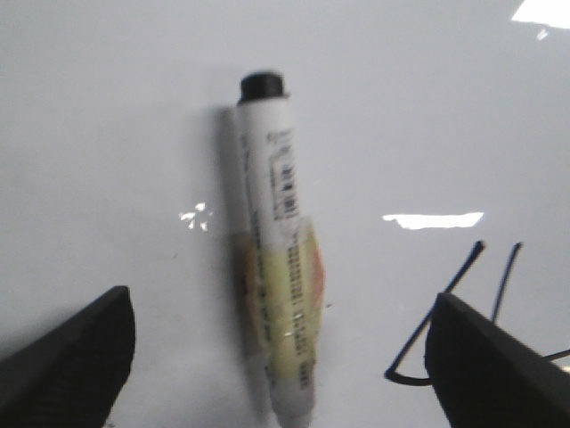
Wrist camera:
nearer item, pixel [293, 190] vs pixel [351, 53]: Pixel [293, 190]
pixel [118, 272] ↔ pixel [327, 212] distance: 3in
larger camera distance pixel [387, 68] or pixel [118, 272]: Pixel [387, 68]
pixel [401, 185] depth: 7in
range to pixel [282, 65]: 6in
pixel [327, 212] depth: 7in
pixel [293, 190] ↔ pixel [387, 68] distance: 3in
